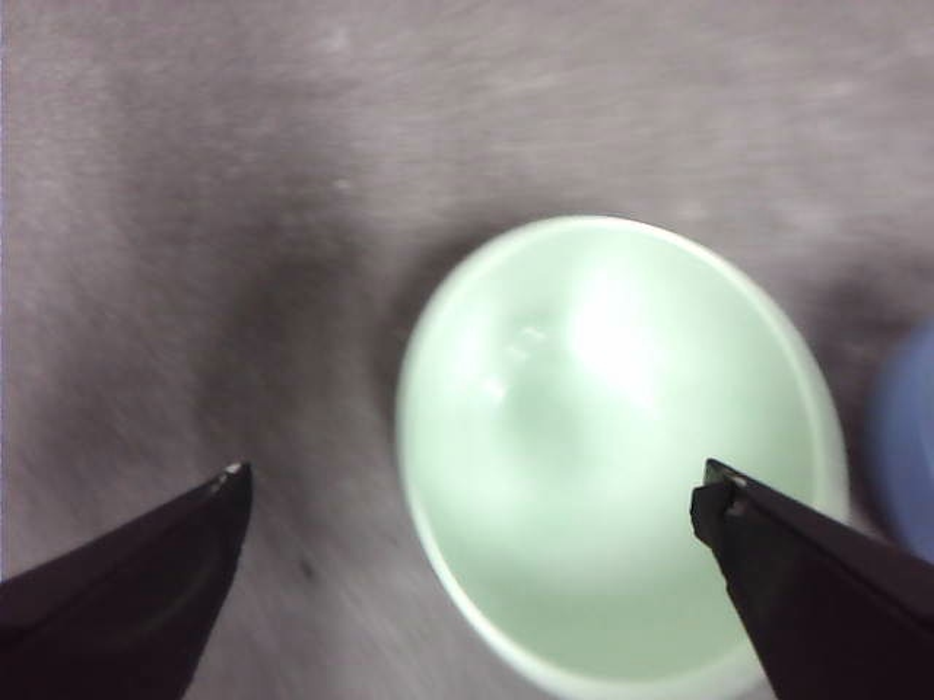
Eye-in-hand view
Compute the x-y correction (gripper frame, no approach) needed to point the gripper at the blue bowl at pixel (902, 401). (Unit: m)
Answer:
The gripper should go 0.157m to the right and 0.032m down.
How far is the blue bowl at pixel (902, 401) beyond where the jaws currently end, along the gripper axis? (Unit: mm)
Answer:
Around 109mm to go.
